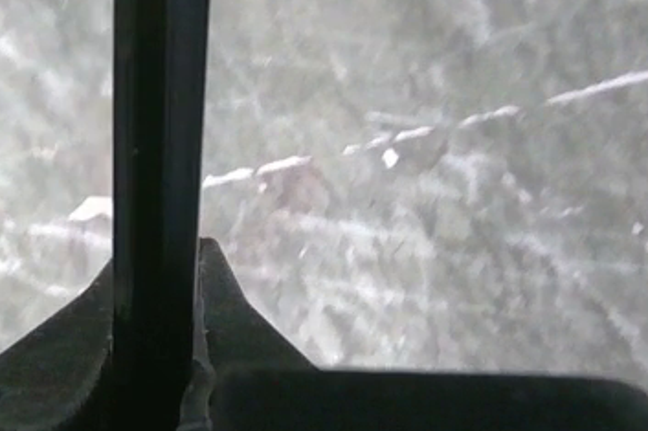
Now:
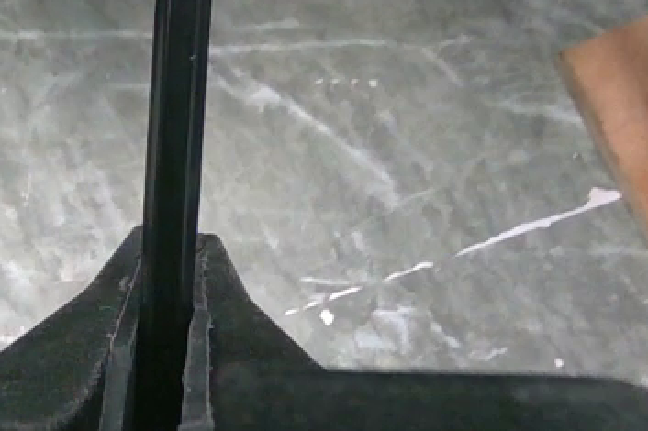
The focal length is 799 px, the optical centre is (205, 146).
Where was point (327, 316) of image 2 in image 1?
[391, 157]
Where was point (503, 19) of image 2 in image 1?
out of view
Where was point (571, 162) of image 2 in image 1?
out of view
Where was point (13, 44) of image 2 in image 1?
out of view
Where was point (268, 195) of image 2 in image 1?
[341, 16]
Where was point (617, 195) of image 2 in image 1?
out of view
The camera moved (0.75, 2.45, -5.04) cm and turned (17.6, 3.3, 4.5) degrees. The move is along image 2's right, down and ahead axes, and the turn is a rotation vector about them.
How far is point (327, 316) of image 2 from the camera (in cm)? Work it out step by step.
In image 1: (391, 157)
Lens distortion: small
With the camera's turn undone = (391, 157) rotated by (-17.6, -3.3, -4.5) degrees = (361, 396)
Parallax in y = 396 - 316 = 80 px
Pixels from centre = 396 - 146 = 250 px
Depth = (focal length * move down - pixels from centre * move ahead) / parallax = (799 * 2.45 - 250 * (-5.04)) / 80 = (1957.55 - (-1260)) / 80 = 3217.55 / 80 = 40.2 cm
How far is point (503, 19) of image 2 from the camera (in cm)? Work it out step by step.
In image 1: out of view, so can't triangulate
Estimated depth ~ 44.5 cm
